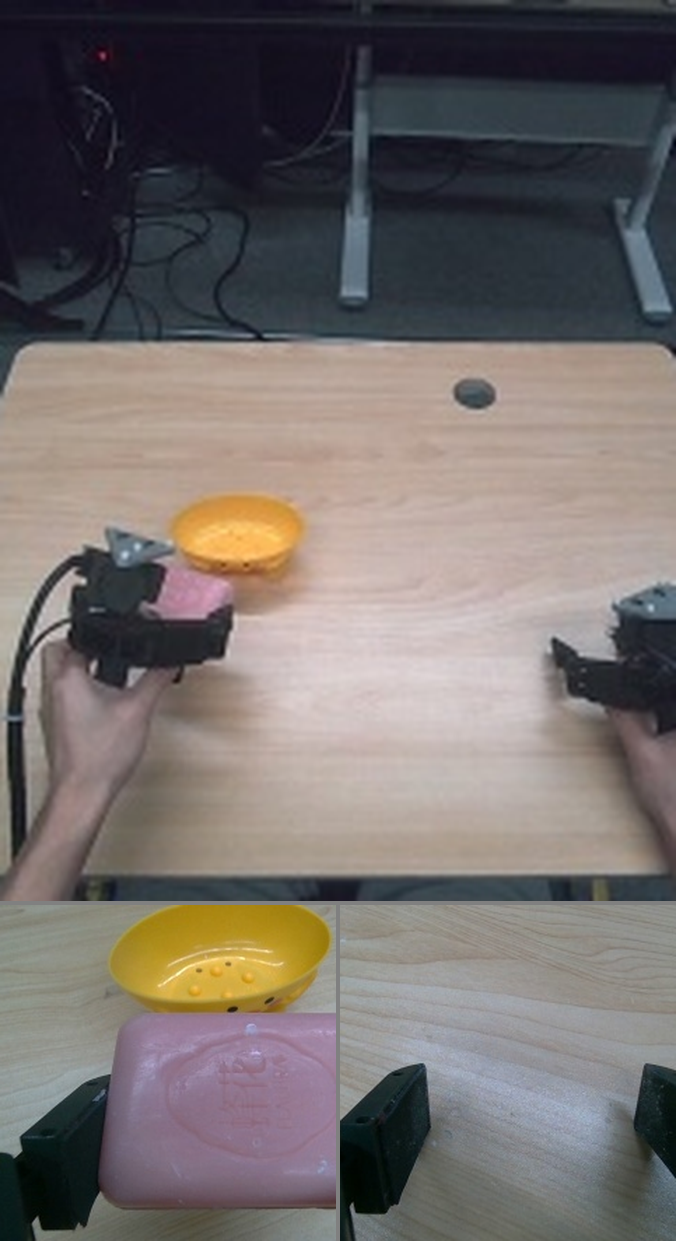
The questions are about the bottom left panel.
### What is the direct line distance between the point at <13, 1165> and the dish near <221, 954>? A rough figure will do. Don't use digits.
eighteen centimetres

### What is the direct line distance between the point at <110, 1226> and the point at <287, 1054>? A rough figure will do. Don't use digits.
thirteen centimetres

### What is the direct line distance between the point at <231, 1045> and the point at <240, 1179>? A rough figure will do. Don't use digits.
three centimetres

